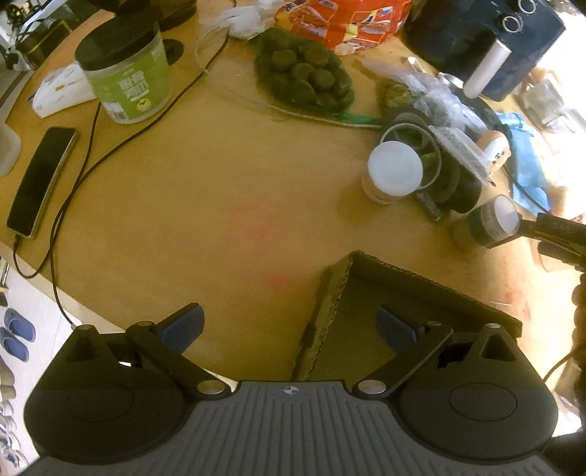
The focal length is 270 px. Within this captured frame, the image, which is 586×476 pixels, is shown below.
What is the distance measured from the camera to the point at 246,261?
0.247 meters

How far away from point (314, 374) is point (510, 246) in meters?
0.324

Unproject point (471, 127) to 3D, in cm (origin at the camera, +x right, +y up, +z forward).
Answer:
(26.1, 16.8, 30.2)

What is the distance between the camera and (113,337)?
8.0 cm

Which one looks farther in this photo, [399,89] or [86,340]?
[399,89]

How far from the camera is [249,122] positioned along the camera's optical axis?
281 mm

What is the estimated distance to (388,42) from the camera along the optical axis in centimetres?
36.3

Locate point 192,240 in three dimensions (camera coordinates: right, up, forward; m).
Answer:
(-0.092, 0.003, 0.244)

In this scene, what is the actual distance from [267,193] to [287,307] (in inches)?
4.35

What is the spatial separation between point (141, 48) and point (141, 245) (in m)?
0.194

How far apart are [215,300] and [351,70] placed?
349mm

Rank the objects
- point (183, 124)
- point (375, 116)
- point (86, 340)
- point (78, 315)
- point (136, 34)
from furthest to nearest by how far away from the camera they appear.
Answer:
1. point (375, 116)
2. point (183, 124)
3. point (78, 315)
4. point (136, 34)
5. point (86, 340)

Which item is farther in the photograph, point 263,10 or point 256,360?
point 263,10

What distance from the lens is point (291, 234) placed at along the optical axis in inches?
10.17

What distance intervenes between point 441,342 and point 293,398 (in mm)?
54

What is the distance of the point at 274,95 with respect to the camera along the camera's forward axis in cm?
29.0

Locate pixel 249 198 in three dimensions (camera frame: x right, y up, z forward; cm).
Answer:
(-4.0, 4.4, 26.1)

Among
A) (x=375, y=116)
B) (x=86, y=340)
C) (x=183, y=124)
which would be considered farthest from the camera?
(x=375, y=116)

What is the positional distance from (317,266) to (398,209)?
11.2 centimetres

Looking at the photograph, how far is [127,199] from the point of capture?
0.244 metres

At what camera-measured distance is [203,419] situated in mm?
48

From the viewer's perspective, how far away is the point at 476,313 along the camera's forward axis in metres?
0.223

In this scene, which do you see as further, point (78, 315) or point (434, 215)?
point (434, 215)
